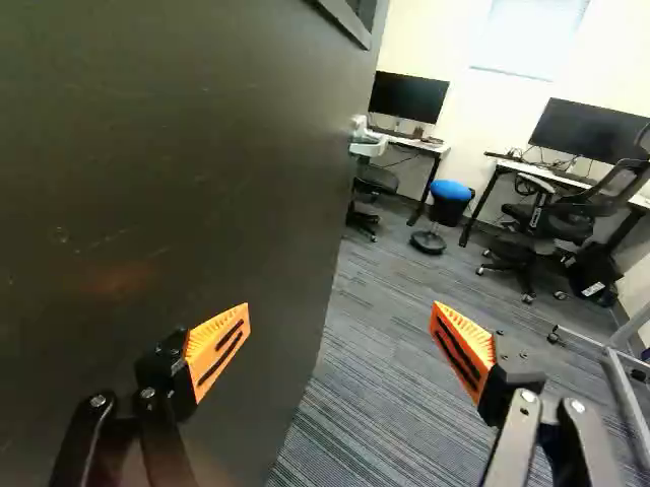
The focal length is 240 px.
From where the picture was taken, the surface at <564, 153> is about 2.03 m away.
Of the surface at <322, 454> and the surface at <345, 366>, the more remote from the camera is the surface at <345, 366>.
From the look of it, the surface at <363, 206> is 2.77 m from the camera.
The estimated distance from the surface at <363, 206> to the surface at <564, 153> is 1.82 m.
Looking through the camera, the surface at <406, 77> is about 2.29 m away.
The range from the camera to the surface at <570, 386> is 1.24 m.
From the look of it, the surface at <586, 455> is 0.08 m from the camera.
